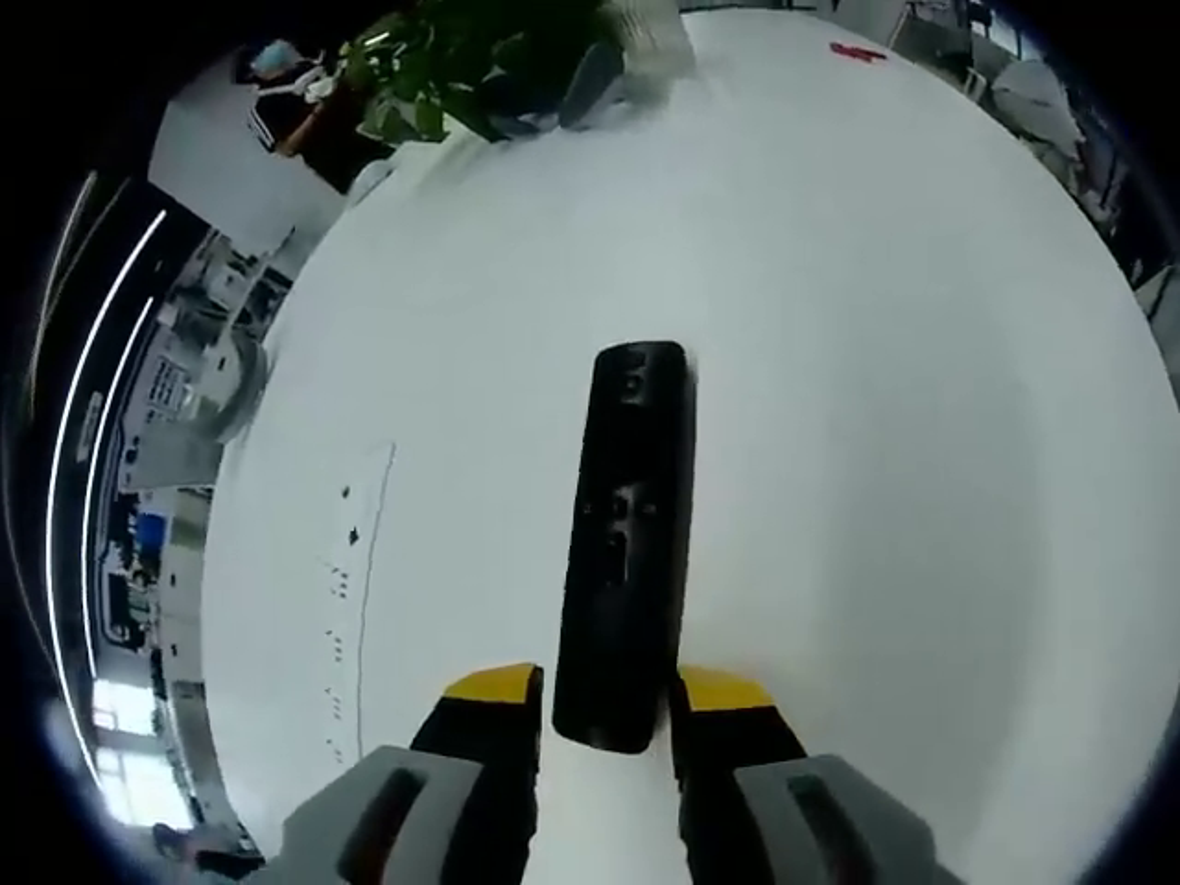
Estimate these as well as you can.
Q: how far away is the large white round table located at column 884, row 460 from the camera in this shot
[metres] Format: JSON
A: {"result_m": 0.121}
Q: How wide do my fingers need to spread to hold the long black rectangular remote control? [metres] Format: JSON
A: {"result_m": 0.040}
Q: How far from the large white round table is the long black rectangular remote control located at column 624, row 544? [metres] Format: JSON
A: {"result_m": 0.103}
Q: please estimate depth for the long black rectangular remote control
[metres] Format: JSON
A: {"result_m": 0.132}
